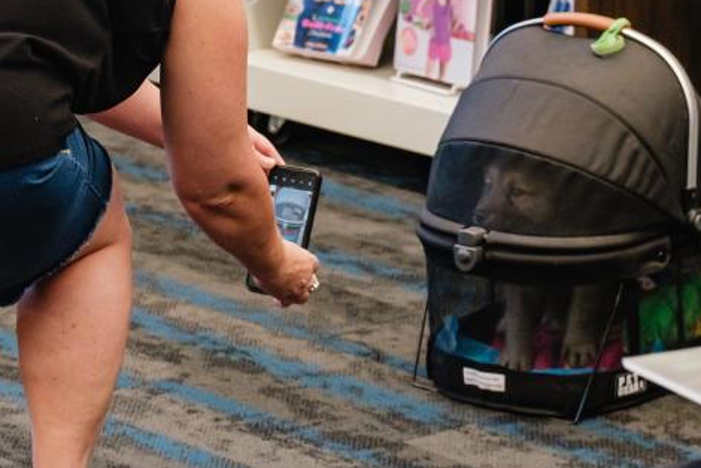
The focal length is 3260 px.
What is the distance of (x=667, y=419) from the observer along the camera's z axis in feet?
15.2

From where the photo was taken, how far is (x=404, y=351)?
5122 millimetres

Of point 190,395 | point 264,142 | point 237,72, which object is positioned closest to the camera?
point 237,72

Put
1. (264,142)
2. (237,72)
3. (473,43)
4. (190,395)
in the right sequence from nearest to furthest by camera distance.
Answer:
(237,72), (264,142), (190,395), (473,43)

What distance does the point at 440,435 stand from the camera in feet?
14.9

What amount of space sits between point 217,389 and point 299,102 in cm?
221

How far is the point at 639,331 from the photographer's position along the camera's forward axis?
15.2 ft

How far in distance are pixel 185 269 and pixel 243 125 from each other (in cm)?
242

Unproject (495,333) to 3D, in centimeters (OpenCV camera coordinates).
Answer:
(21, 14, 466)

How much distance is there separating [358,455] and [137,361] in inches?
28.2

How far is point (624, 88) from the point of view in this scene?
457 centimetres

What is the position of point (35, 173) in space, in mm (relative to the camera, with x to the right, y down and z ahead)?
(-321, -61, 3311)

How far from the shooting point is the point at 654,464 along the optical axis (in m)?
4.36

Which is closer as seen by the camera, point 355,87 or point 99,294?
point 99,294

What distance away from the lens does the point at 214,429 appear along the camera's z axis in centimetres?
458

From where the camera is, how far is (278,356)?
200 inches

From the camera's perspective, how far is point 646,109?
14.9 feet

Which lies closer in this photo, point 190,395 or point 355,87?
point 190,395

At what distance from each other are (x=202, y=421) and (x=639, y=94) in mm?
771

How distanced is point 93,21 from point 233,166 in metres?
0.23

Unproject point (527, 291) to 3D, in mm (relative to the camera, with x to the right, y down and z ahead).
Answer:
(249, 81, 4596)

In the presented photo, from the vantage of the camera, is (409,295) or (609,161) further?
(409,295)

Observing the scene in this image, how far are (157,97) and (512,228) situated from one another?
0.82 meters
